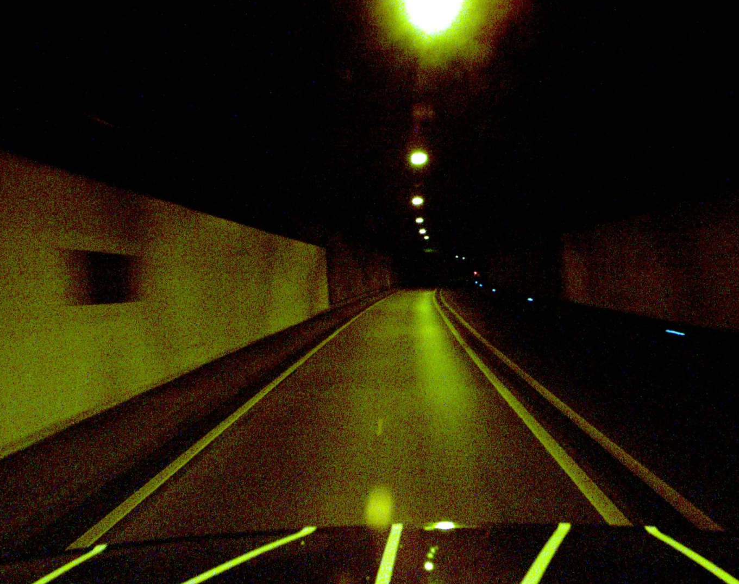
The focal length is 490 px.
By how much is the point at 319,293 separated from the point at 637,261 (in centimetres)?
1085

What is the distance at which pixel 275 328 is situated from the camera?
502 inches

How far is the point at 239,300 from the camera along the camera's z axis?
10.3m

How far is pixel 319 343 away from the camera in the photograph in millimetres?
12294

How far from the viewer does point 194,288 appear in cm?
825

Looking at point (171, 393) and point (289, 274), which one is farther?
point (289, 274)

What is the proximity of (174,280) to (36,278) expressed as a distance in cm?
273

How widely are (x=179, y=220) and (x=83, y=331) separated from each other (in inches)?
112

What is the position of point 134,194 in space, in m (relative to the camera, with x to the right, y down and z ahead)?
(-3.05, -1.29, 6.62)

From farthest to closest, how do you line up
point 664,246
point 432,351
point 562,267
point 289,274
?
1. point 562,267
2. point 289,274
3. point 664,246
4. point 432,351

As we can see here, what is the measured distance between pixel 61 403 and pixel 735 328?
34.6ft

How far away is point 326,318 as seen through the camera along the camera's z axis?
58.5 feet

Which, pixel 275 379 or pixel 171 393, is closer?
pixel 171 393

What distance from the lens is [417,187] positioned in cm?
1744

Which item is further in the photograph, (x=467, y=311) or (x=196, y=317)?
(x=467, y=311)

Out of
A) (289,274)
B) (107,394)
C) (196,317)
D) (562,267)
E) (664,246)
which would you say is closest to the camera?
(107,394)

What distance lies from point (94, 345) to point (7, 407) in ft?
4.15

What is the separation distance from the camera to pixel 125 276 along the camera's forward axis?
6230 millimetres

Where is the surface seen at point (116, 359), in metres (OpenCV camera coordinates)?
(-2.93, 0.78, 6.00)

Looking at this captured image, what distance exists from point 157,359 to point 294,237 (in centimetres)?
890

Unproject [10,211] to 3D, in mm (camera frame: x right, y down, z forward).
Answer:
(-3167, -720, 4566)

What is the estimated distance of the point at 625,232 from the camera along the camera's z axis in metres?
13.4

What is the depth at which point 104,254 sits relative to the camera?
5.89 metres
